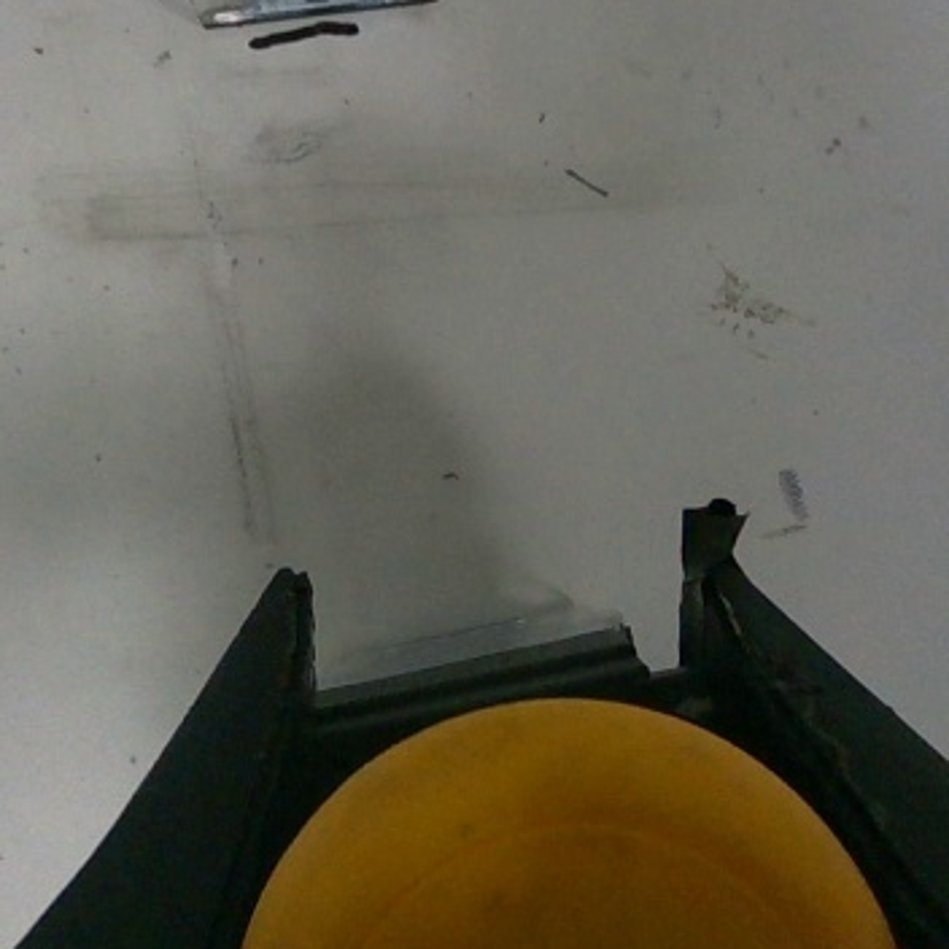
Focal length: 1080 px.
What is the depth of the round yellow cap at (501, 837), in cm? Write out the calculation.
Actual size ≈ 3.2 cm
Edges: (297, 837), (837, 837)
Apparent size = 837 - 297 = 540 px
Depth = focal length * actual size / apparent size = 1080 * 3.2 / 540 = 6.4 cm
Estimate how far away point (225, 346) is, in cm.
14.1
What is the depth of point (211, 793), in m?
0.07
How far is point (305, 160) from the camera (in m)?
0.14
